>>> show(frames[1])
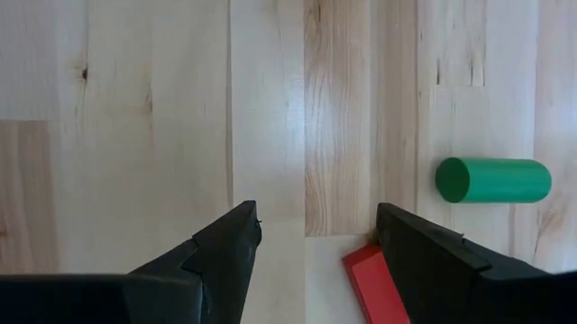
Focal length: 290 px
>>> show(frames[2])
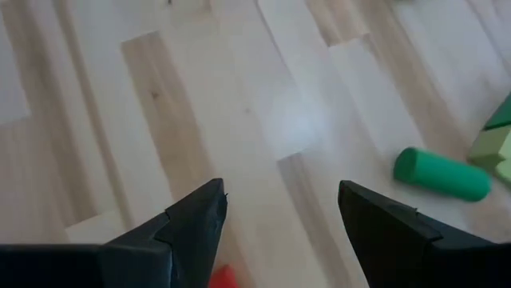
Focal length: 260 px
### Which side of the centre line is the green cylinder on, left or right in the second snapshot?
Right.

